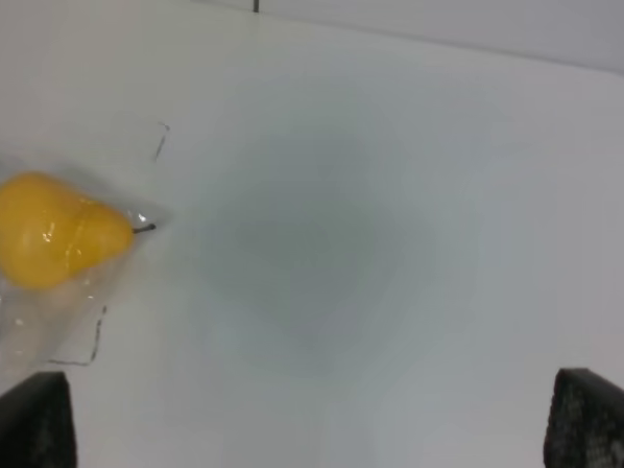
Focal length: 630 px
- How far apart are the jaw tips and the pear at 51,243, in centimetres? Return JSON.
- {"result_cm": 33.8}
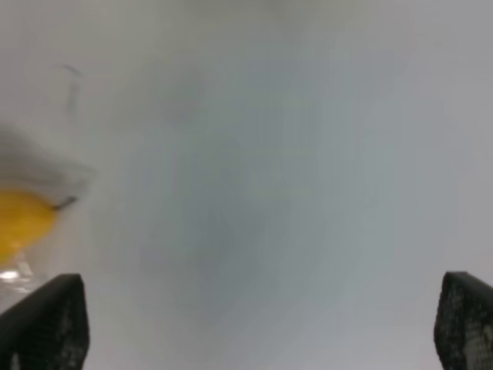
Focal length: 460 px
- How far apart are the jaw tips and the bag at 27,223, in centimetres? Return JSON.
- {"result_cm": 29.4}
